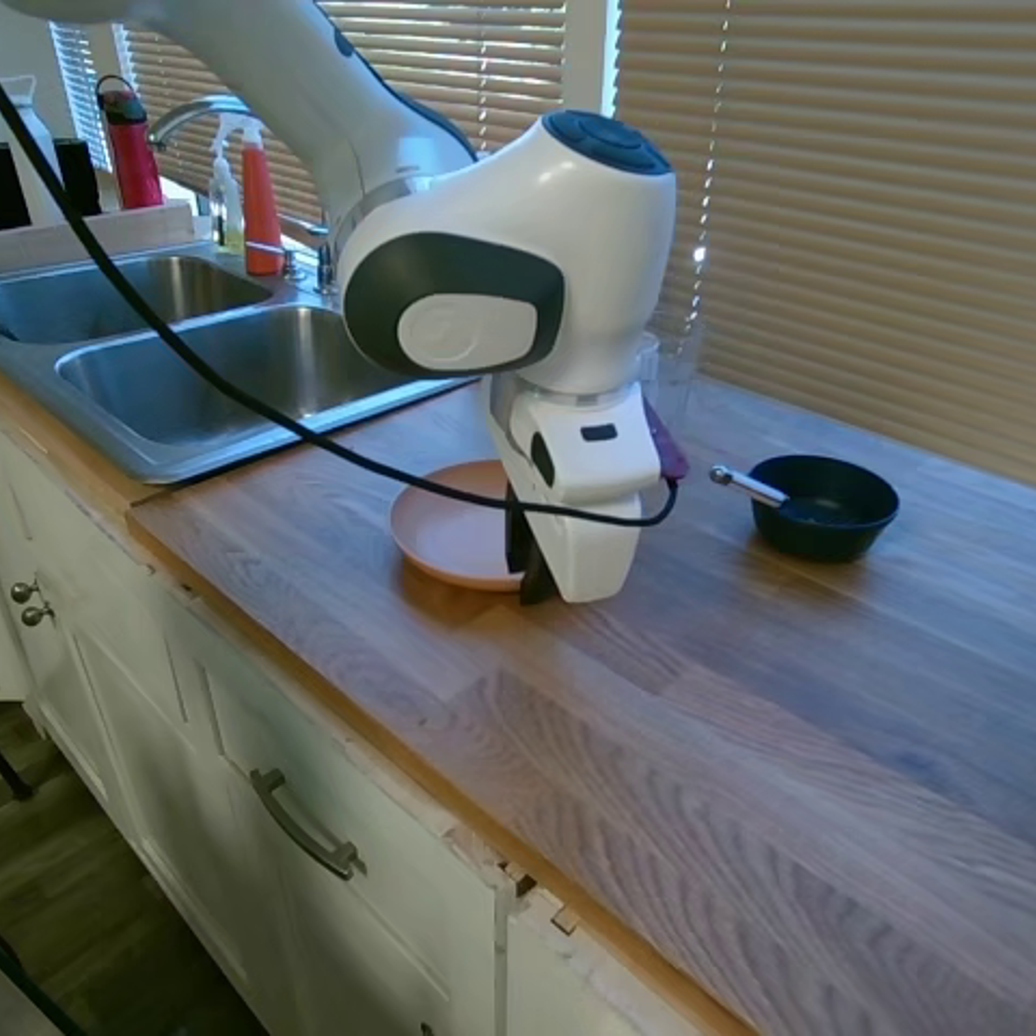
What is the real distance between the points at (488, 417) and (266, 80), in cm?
27.1
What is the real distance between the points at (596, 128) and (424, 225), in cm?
9.8
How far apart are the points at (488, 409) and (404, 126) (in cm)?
21.6
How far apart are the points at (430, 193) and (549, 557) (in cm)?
23.1
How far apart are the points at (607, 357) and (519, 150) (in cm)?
11.7
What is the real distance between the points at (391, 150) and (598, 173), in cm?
12.3
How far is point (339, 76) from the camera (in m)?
0.443
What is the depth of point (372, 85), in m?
0.457
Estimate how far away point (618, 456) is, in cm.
47.8
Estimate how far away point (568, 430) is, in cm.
48.1
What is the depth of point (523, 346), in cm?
43.2
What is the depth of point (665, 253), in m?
0.439
